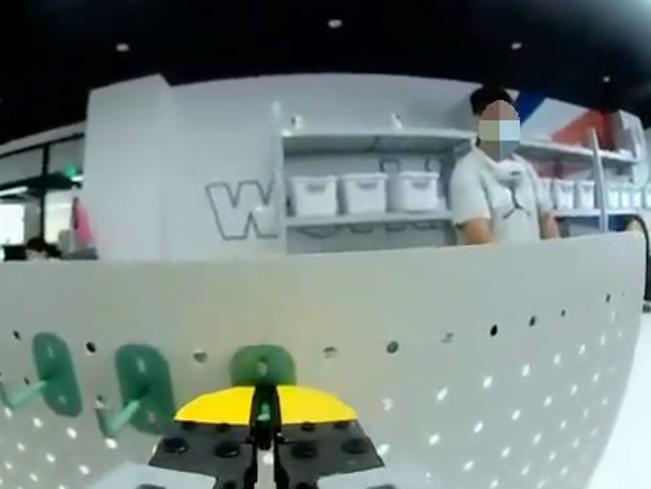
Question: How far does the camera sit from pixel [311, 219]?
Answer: Close to 2020 millimetres.

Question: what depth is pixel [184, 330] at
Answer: Close to 118 millimetres.

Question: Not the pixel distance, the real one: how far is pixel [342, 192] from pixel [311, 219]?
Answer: 261 millimetres or so.

